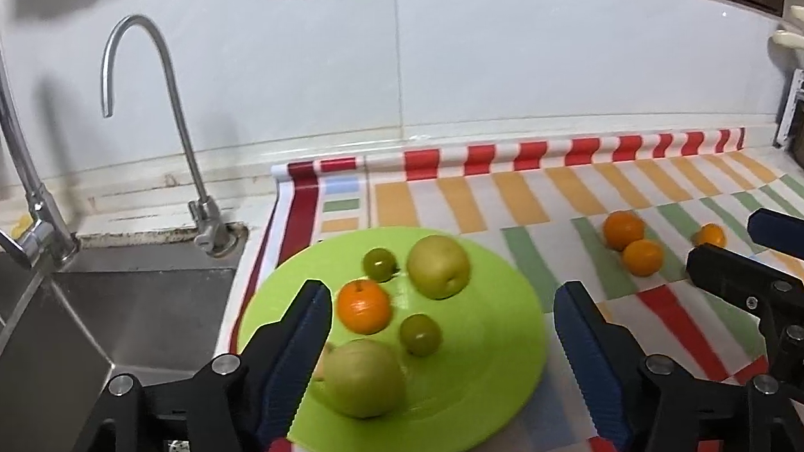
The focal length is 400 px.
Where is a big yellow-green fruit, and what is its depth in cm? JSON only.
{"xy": [438, 263], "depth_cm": 28.5}
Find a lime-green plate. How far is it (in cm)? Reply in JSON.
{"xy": [466, 390], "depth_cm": 22.8}
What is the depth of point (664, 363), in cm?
7.2
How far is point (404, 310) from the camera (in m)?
0.292
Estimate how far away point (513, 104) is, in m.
0.469
